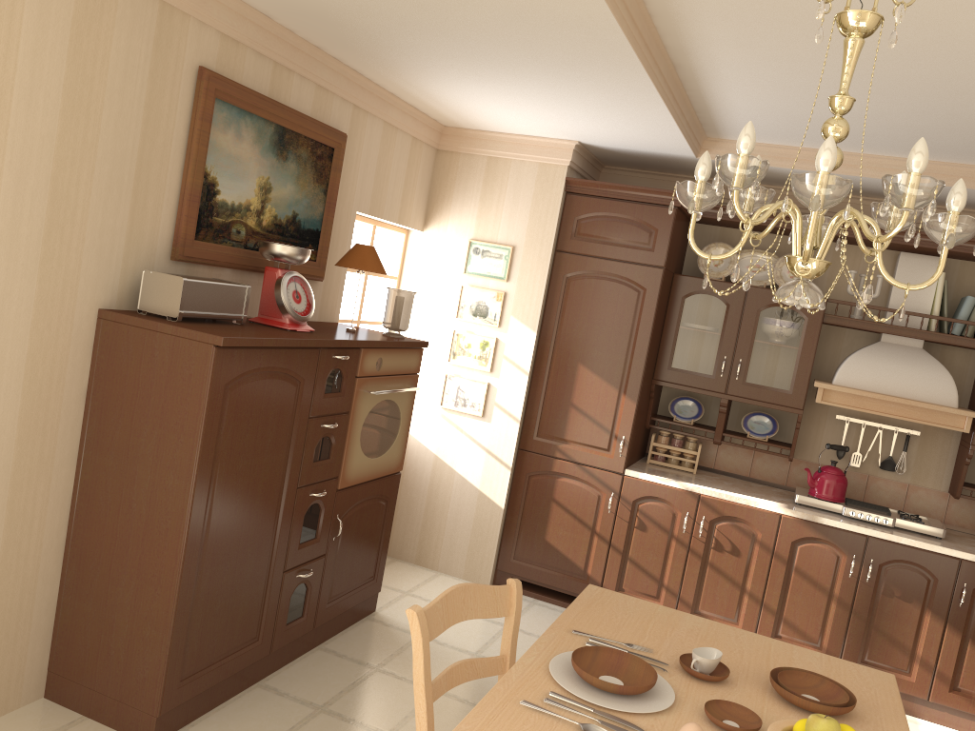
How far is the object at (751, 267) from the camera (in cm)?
468.4
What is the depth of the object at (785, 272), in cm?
456.2
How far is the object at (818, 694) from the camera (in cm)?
208.5
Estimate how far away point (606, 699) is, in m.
1.986
